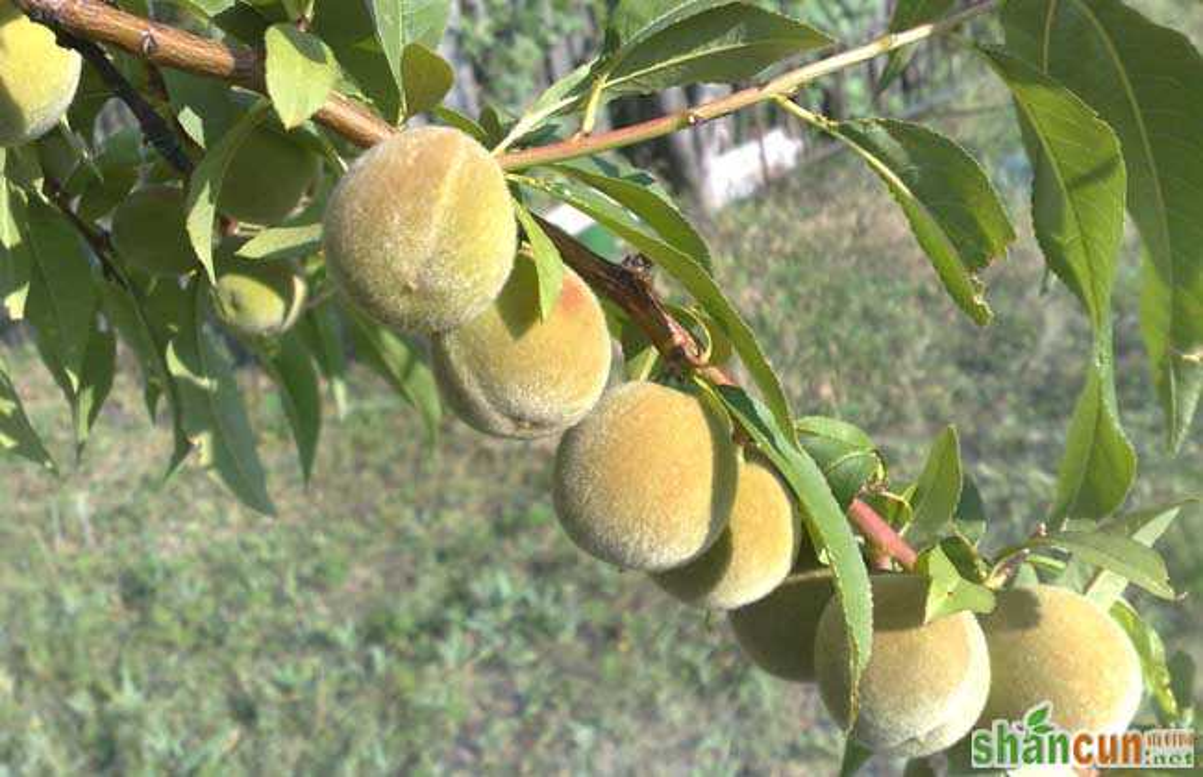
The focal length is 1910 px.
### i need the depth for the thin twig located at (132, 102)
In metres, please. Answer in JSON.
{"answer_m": 0.514}

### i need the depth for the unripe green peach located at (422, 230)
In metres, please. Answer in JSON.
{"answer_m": 0.429}

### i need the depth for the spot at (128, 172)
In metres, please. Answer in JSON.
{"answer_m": 0.589}

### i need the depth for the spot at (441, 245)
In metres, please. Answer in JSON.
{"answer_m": 0.427}

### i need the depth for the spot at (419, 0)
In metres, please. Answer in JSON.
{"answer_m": 0.478}

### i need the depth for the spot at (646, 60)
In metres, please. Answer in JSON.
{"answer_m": 0.490}

